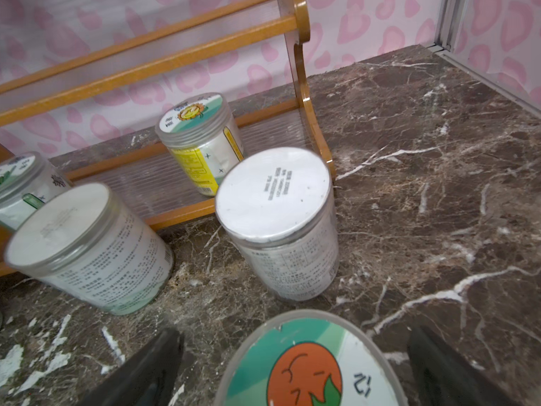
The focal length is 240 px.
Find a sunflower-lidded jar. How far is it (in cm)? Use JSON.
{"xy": [196, 128], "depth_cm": 24.4}
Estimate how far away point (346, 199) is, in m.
0.28
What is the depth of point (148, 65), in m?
0.21
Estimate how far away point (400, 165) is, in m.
0.29
